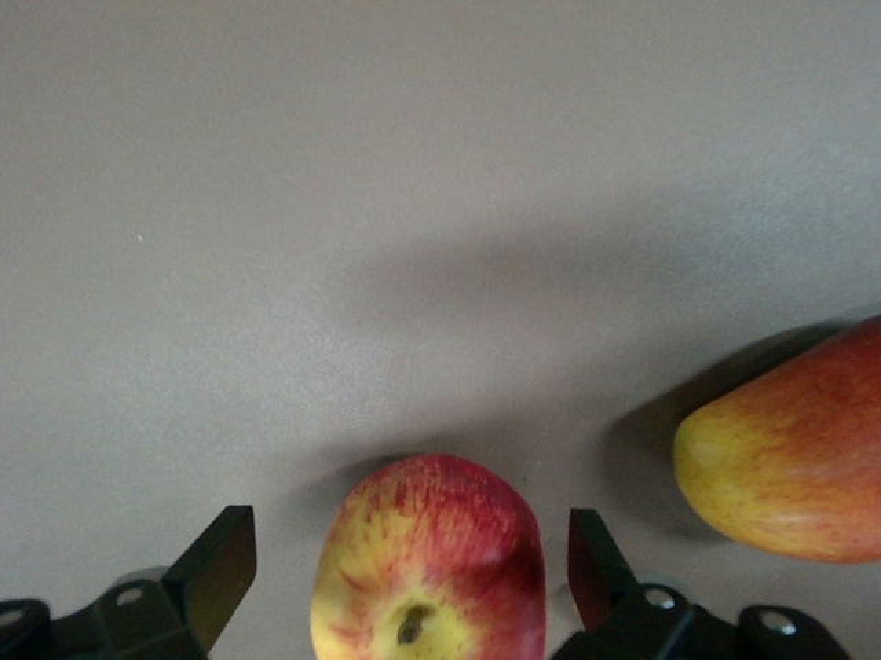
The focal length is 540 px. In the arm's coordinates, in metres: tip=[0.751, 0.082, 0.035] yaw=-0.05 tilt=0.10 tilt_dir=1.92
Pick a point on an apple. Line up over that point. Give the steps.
Apple: pixel (432, 563)
Going straight down, the gripper lands at: (411, 537)
Gap right in the picture ≈ 0.008 m
Gap up in the picture ≈ 0.002 m
Picture right, in the arm's axes = (cos(yaw), sin(yaw)) = (cos(-0.05), sin(-0.05)) = (0.999, -0.050)
Picture up, in the arm's axes = (-sin(yaw), cos(yaw)) = (0.050, 0.999)
Move = gap right × picture right + gap up × picture up = 0.008 × (0.999, -0.050) + 0.002 × (0.050, 0.999) = (0.008, 0.002) m
Target = tip + move = (0.751, 0.082) + (0.008, 0.002) = (0.759, 0.084) m
Length of the move = √(0.008² + 0.002²) = 0.008 m
Already lined up (within 0.02 m)? 0.008 < 0.02, so yes
